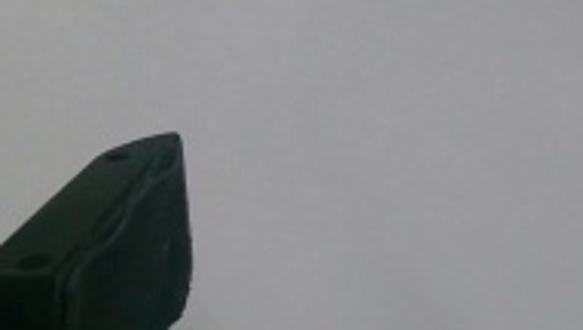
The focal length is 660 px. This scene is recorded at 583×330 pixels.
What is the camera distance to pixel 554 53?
338 millimetres

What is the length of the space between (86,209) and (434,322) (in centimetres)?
14.5

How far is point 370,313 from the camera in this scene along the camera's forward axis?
19.7 centimetres

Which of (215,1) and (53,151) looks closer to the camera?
(53,151)

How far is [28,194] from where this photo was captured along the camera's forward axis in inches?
8.15

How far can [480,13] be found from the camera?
1.161 feet

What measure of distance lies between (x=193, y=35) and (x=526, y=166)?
14.9cm

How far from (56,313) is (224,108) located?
190 mm

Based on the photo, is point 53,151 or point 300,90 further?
point 300,90

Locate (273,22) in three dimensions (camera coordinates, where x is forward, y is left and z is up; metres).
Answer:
(0.303, 0.008, 0.065)

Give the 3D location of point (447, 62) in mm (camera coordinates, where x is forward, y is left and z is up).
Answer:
(309, -75, 49)

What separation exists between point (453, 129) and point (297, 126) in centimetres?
6.7

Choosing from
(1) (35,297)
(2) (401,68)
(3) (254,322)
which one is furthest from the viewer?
(2) (401,68)

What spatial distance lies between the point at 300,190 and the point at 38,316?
0.165 meters

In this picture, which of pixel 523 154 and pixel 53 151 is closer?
pixel 53 151

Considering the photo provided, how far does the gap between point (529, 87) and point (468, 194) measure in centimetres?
9.4

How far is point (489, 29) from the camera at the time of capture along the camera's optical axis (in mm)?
342

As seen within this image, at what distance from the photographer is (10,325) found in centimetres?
6.8

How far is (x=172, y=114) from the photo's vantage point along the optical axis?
244mm

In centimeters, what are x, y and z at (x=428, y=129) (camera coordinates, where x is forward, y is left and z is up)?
(26.7, -5.7, 1.4)

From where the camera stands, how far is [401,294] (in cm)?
20.4

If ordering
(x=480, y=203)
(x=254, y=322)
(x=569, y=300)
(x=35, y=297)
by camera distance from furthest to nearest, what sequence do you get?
1. (x=480, y=203)
2. (x=569, y=300)
3. (x=254, y=322)
4. (x=35, y=297)

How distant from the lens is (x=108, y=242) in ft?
0.241
